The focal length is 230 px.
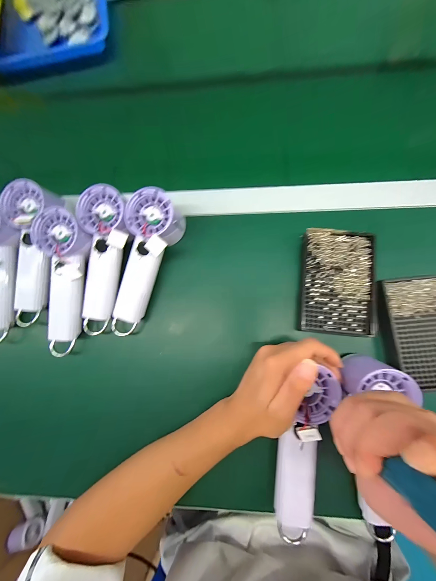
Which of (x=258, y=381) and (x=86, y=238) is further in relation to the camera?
(x=86, y=238)

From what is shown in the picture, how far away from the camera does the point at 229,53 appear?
40.6cm

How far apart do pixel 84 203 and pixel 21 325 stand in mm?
201

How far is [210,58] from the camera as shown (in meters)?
0.402

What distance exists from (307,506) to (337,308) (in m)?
0.228

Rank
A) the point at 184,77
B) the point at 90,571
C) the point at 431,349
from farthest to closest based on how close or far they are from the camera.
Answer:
the point at 184,77, the point at 431,349, the point at 90,571

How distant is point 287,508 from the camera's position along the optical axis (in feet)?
0.821

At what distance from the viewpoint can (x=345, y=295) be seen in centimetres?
29.9

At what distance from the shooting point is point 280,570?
280mm

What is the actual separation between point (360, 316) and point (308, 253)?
0.106 meters

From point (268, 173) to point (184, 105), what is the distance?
212 millimetres

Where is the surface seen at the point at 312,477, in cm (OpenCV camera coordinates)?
(10.5, 20.8, 25.2)

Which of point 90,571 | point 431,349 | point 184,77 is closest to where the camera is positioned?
point 90,571

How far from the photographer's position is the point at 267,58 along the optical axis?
0.415 meters

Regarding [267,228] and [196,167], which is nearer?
[196,167]

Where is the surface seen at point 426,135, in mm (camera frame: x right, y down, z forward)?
(637, -471, 688)

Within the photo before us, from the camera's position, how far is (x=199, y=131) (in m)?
0.431

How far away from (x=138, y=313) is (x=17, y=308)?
18.2 cm

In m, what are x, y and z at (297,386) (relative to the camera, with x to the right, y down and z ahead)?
(0.070, 0.085, 0.200)

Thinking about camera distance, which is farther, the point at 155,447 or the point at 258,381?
the point at 155,447

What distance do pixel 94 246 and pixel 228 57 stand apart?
1.374 feet

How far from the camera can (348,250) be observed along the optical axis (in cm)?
30.5

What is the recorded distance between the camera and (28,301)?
1.068 ft
